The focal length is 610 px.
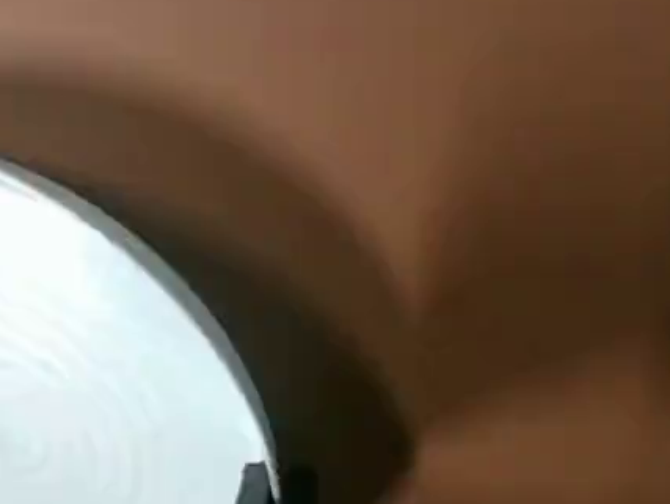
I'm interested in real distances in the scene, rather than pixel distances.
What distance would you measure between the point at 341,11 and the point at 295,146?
2.8 cm

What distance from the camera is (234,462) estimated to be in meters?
0.160

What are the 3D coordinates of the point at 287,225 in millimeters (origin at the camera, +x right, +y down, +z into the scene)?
(-11, -6, 140)

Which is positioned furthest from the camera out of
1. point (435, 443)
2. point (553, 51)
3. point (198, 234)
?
point (435, 443)

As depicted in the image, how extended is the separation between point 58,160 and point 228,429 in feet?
0.256

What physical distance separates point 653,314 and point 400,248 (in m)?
0.060

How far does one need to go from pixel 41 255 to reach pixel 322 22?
8.6 cm

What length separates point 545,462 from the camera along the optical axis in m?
0.163

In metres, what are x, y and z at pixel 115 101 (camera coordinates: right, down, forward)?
(-0.047, -0.032, 0.131)

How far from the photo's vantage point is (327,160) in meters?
0.132

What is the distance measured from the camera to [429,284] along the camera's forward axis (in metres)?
0.143

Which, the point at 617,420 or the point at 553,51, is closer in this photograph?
the point at 553,51

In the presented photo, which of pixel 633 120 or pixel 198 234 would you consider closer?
pixel 633 120

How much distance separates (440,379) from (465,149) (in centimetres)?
6.0

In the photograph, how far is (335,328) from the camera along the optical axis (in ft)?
0.494

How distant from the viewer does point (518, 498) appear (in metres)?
0.170

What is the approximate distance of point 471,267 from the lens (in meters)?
0.140

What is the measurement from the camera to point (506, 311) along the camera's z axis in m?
0.144

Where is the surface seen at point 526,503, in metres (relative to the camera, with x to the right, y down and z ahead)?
(0.054, 0.071, 0.170)

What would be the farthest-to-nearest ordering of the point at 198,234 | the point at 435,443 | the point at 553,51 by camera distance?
the point at 435,443
the point at 198,234
the point at 553,51

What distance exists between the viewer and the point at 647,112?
0.400ft

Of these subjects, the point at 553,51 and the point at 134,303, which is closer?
the point at 553,51
